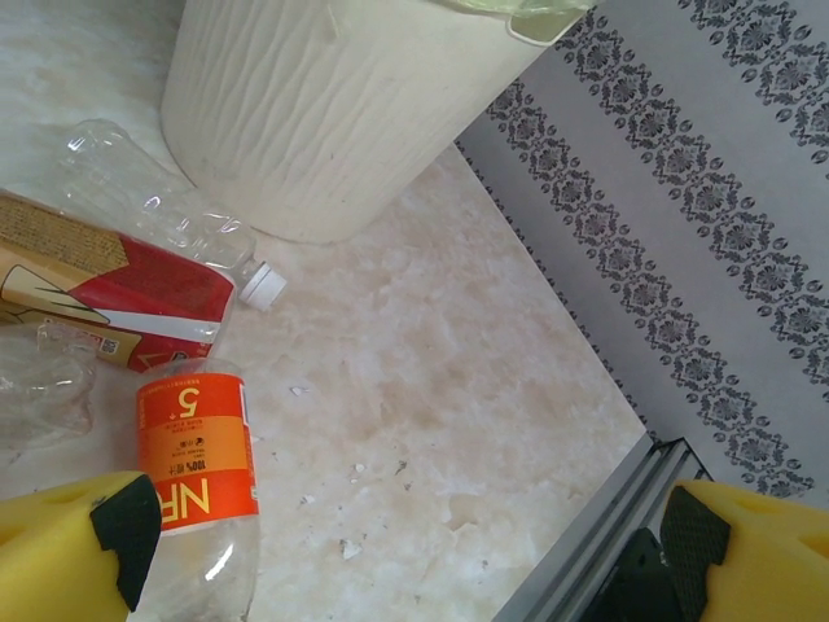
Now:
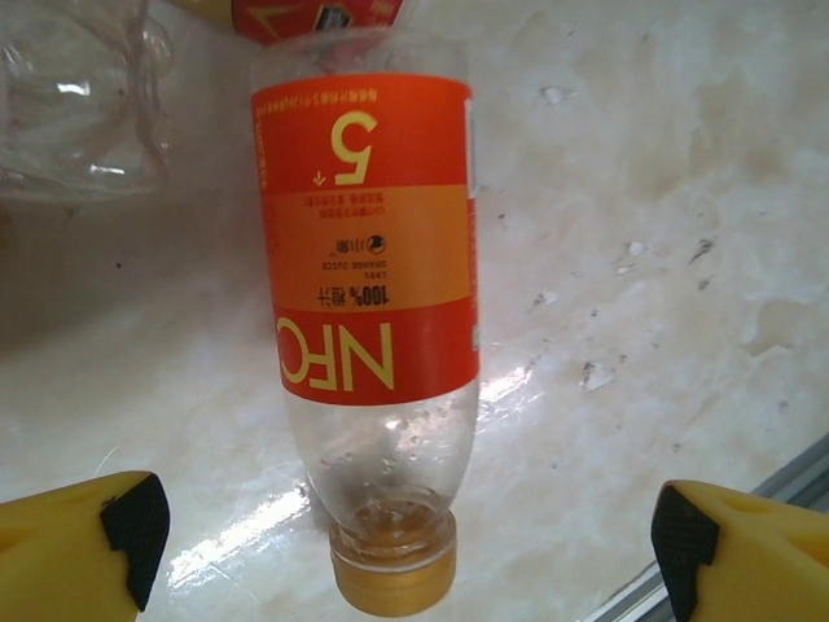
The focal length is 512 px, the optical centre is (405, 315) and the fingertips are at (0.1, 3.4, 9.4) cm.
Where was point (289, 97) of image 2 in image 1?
[159, 385]
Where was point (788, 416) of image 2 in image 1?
[490, 571]
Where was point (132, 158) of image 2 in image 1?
[77, 417]
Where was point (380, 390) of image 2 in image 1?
[201, 514]
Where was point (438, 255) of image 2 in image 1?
[229, 446]
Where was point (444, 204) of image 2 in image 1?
[232, 424]
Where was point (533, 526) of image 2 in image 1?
out of view
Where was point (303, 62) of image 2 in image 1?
[166, 373]
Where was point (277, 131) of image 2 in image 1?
[151, 400]
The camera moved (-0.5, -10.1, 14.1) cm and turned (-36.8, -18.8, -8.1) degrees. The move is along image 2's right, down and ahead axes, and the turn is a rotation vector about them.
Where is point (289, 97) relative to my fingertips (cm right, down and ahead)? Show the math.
In image 1: (159, 385)
Lens distortion: small
Corrected for the turn = (159, 385) rotated by (36.8, 18.8, 8.1) degrees = (345, 13)
Shift in y = 13 - 97 = -84 px
Pixels from centre = 13 - 315 = -302 px
Depth = (focal length * move down - pixels from centre * move ahead) / shift = (512 * (-10.1) - (-302) * 14.1) / (-84) = (-5171.2 - (-4258.2)) / (-84) = -913 / (-84) = 10.9 cm
Right of the camera = (x - centre x) * depth / focal length = (289 - 405) * 10.9 / 512 = -2.5 cm
Down from the camera = (y - centre y) * depth / focal length = (97 - 315) * 10.9 / 512 = -4.6 cm
Offset = (right, down, depth) - fingertips = (-2.5, -4.6, 10.9) - (0.1, 3.4, 9.4) = (-2.6, -8.0, 1.5) cm
Between the fingers? no
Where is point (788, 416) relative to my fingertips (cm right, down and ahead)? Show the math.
In image 1: (490, 571)
Lens distortion: small
Corrected for the turn = (490, 571) rotated by (36.8, 18.8, 8.1) degrees = (650, 250)
Shift in y = 250 - 416 = -166 px
Pixels from centre = 250 - 315 = -65 px
Depth = (focal length * move down - pixels from centre * move ahead) / shift = (512 * (-10.1) - (-65) * 14.1) / (-166) = (-5171.2 - (-916.5)) / (-166) = -4254.7 / (-166) = 25.6 cm
Right of the camera ~ 19.4 cm
Down from the camera ~ 5.1 cm
Offset = (right, down, depth) - fingertips = (19.4, 5.1, 25.6) - (0.1, 3.4, 9.4) = (19.3, 1.7, 16.2) cm
Between the fingers? no
